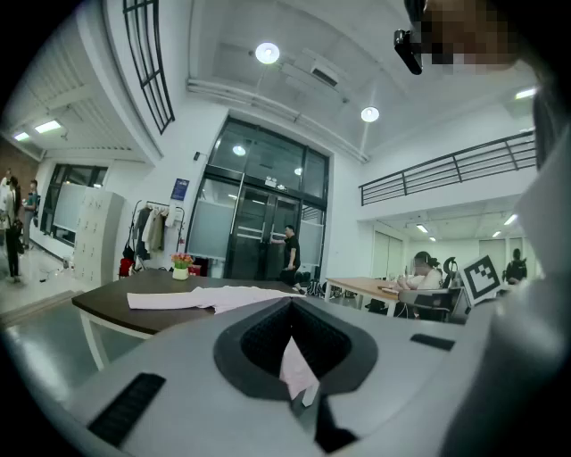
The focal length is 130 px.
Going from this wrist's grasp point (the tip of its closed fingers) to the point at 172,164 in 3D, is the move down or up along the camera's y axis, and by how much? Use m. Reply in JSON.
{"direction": "up", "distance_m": 1.439}

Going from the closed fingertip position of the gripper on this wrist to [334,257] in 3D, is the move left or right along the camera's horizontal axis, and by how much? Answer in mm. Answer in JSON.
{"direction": "right", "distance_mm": 1313}

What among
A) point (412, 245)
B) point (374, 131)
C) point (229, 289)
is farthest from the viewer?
point (412, 245)

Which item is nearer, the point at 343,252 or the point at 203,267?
the point at 203,267

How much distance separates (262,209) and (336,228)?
7.163 ft

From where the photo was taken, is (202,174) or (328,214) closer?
(202,174)

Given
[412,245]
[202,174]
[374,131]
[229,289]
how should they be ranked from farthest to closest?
[412,245] > [374,131] > [202,174] > [229,289]

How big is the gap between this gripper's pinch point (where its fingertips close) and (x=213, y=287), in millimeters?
917

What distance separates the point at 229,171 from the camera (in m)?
2.926

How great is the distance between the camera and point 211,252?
2748mm

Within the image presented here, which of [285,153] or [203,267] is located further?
[285,153]

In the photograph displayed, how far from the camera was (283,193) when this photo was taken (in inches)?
135.80

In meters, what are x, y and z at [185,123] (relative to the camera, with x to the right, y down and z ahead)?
(-2.462, -2.549, 2.250)

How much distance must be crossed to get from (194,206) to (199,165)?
0.906 meters

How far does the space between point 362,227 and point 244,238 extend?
3.832 metres

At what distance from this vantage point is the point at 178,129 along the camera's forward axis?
2197 mm

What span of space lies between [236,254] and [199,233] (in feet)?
3.184

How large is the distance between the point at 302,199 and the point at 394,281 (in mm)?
2910

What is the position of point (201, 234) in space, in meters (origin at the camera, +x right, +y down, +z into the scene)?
(-1.921, 0.101, 2.688)

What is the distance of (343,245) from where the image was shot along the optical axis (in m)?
3.878

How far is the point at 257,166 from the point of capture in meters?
3.353

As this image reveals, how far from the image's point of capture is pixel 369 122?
327.6 cm

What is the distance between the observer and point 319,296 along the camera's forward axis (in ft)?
10.386

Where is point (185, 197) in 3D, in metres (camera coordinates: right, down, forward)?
(-2.071, -0.647, 2.296)

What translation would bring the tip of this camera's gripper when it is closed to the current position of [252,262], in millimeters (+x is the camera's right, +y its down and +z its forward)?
(-830, 727, 2954)

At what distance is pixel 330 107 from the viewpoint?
3.151 meters

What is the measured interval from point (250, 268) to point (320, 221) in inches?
96.21
